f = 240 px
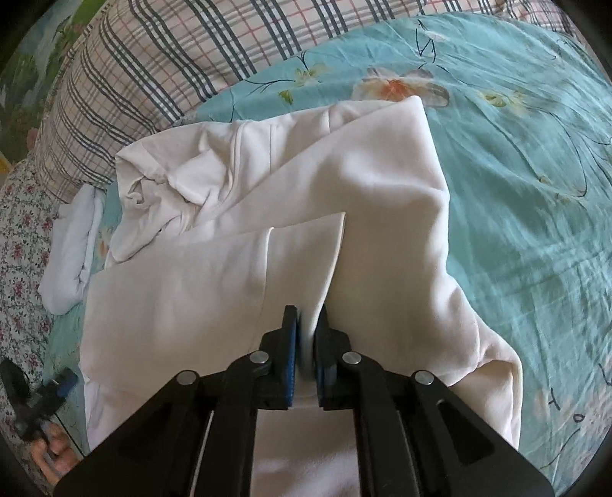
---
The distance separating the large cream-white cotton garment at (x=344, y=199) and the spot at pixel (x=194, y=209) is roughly 187 mm.
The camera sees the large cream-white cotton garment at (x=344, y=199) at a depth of 148 mm.
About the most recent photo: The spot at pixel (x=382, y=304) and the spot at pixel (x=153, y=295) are 215 mm apart.
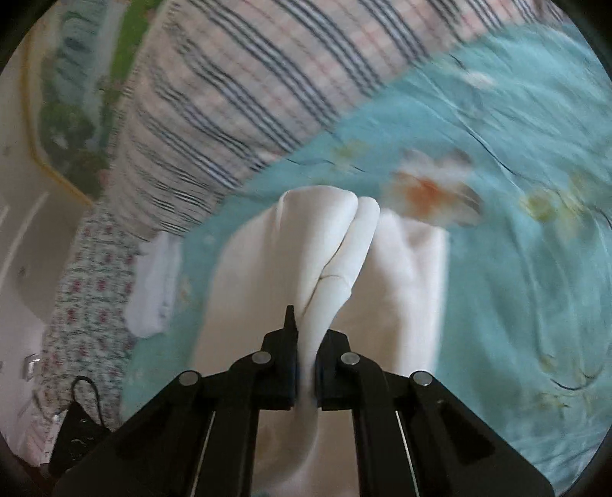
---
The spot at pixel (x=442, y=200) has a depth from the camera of 166 mm.
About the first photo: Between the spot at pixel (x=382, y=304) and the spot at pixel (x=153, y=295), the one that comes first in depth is the spot at pixel (x=382, y=304).
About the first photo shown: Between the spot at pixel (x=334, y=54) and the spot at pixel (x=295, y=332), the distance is 329 mm.
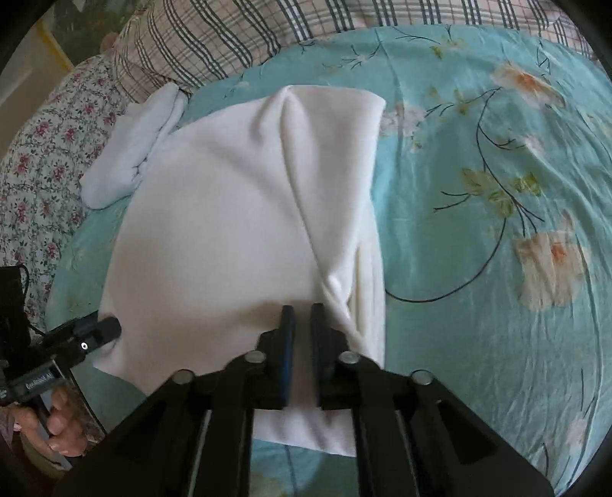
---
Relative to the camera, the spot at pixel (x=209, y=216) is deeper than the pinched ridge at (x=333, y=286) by 36 mm.
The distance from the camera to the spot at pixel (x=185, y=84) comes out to 437 mm.
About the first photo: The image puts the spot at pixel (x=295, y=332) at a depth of 98 mm.
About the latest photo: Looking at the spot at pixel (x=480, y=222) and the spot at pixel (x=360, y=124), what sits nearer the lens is the spot at pixel (x=480, y=222).
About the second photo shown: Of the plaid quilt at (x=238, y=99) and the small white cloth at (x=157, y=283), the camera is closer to the plaid quilt.
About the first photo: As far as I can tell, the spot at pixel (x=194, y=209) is 254 mm from the camera.
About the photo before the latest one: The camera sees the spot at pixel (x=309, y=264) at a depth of 117 mm.
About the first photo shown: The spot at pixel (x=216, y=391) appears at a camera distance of 65 mm.
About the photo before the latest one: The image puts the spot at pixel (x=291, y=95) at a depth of 283 mm.
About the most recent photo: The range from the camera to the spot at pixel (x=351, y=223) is 127 mm.
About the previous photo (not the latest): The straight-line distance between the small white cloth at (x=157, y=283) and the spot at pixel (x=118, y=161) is 379 mm.
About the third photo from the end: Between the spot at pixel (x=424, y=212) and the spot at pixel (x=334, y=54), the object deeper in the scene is the spot at pixel (x=334, y=54).
